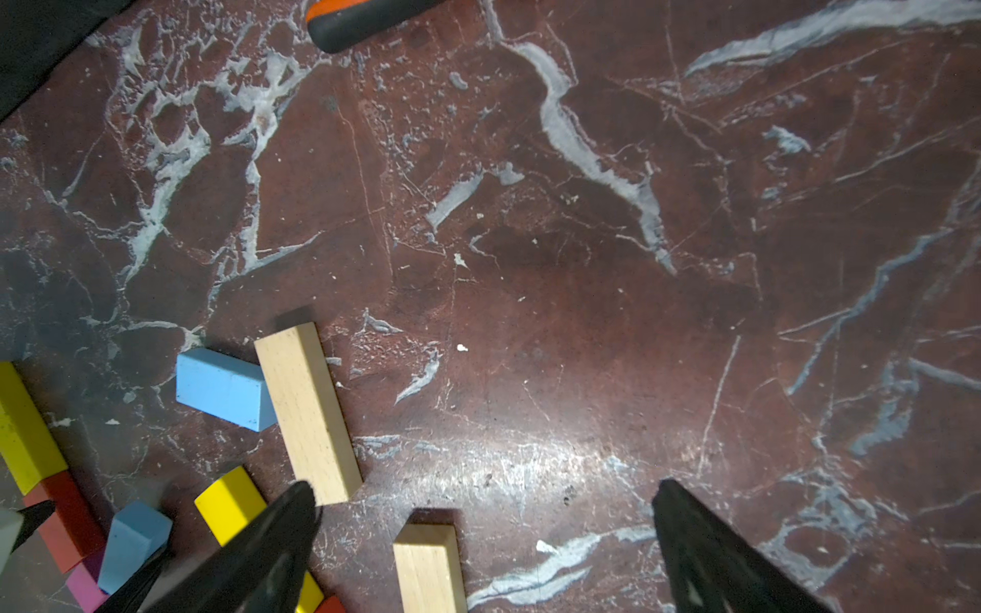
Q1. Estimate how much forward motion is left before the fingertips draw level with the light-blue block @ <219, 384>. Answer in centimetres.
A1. Estimated 9.0 centimetres.

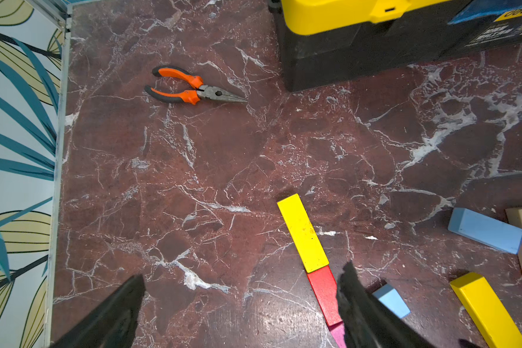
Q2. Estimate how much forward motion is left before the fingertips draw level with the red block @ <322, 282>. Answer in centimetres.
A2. Estimated 9.7 centimetres.

